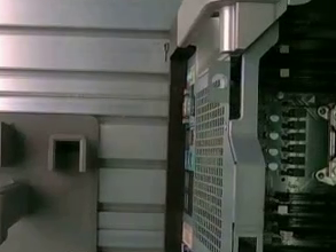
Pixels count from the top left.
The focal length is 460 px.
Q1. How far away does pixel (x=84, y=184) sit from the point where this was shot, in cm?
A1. 40.1 cm

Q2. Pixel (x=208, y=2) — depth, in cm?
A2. 26.6 cm

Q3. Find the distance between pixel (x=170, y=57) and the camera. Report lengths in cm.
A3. 40.6 cm

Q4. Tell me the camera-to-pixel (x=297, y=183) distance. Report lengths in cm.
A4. 41.2 cm

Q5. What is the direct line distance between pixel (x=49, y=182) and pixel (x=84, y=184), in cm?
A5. 3.1 cm

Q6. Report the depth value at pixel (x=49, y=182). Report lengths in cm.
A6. 39.6 cm

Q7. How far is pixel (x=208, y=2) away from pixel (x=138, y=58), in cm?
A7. 16.3 cm

